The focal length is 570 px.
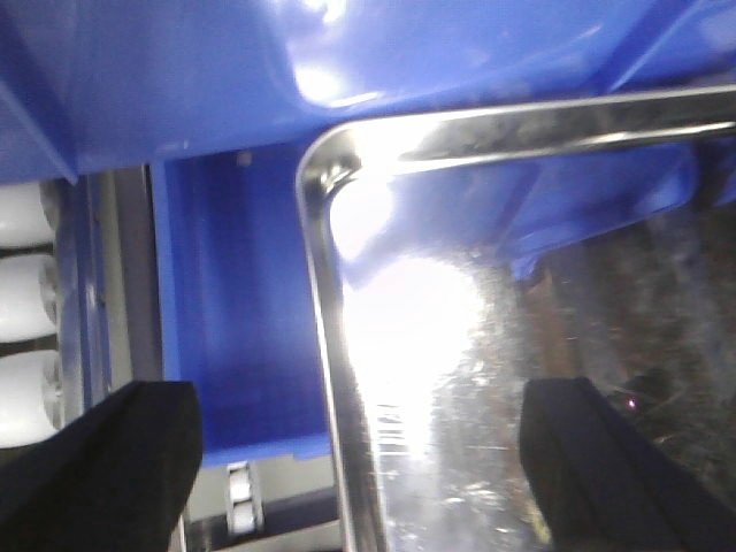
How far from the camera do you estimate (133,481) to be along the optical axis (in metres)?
0.088

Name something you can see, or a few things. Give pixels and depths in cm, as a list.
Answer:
- silver tray (460, 381): 23.2 cm

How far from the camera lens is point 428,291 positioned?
0.245m

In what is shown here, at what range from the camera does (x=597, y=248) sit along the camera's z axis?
0.857ft

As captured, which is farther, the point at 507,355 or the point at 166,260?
the point at 166,260

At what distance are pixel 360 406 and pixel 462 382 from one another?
0.145 feet

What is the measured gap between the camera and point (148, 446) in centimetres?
9.3

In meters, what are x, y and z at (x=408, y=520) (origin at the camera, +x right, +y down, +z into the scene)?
(0.020, 0.102, 0.215)

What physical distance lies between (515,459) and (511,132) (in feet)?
0.446

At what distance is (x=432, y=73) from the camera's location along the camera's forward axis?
0.709 ft

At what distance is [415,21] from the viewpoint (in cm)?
19.1

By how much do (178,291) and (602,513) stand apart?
1.884 feet

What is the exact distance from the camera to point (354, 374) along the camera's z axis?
22.3 cm

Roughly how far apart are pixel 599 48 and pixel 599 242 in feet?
0.280

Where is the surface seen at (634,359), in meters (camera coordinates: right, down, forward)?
(0.116, 0.045, 0.238)

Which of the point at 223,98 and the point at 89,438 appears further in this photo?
the point at 223,98

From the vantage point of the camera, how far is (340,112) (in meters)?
0.224

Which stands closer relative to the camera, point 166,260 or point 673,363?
point 673,363
